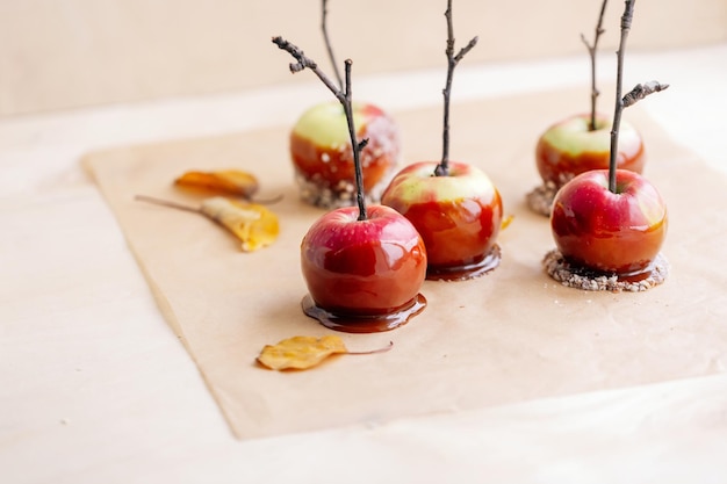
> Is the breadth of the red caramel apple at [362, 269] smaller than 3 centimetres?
Nope.
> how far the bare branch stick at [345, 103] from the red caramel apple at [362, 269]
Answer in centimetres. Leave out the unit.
9.4
